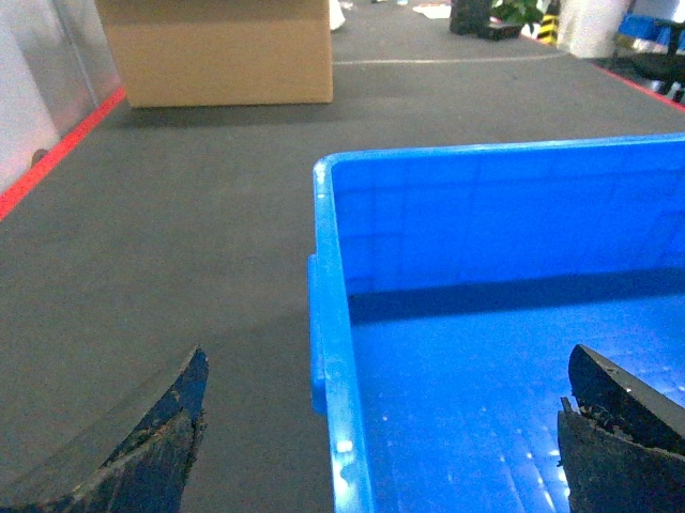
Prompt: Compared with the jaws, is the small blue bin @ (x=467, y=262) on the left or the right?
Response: Looks like right.

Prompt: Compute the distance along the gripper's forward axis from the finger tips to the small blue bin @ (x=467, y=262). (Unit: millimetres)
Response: About 318 millimetres along the axis.

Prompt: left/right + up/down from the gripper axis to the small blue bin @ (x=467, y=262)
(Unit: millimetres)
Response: Go 112 millimetres right and 156 millimetres down.

